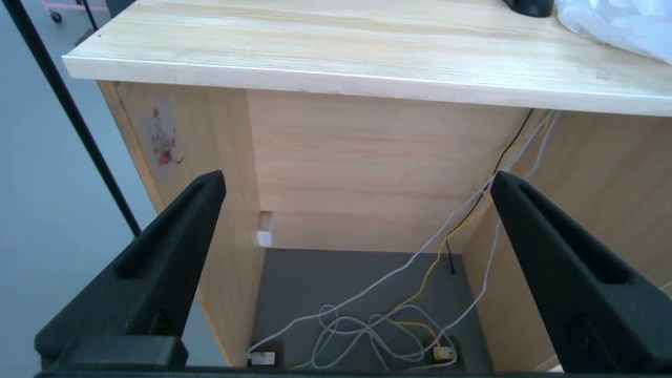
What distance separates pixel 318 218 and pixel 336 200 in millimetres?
106

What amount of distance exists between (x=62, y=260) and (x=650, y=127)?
65.41 inches

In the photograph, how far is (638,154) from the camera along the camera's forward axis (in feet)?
2.090

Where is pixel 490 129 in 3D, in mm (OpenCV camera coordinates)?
(407, -170, 914)

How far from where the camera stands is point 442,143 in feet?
3.094

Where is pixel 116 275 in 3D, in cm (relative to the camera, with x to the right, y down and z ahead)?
(-5.2, 1.9, 8.2)

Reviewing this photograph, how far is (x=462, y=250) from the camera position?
50.09 inches

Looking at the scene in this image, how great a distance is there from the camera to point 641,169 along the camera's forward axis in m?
0.631

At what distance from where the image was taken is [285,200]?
3.578 ft

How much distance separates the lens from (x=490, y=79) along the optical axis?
282mm

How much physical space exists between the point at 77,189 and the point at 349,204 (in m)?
1.135

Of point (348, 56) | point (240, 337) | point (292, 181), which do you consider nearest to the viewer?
point (348, 56)

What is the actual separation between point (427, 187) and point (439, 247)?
0.986 ft

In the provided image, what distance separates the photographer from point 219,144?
0.628m

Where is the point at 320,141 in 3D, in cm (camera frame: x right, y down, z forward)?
(-3.9, -14.2, 93.2)

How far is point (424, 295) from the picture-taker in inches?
46.69

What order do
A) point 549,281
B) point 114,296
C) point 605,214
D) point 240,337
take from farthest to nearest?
point 240,337, point 605,214, point 549,281, point 114,296

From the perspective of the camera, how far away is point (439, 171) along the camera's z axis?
3.332 ft

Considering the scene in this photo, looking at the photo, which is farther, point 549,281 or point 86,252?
point 86,252

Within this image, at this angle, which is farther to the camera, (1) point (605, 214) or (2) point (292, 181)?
(2) point (292, 181)

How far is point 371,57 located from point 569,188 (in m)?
0.716

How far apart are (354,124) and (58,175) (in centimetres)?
132.0
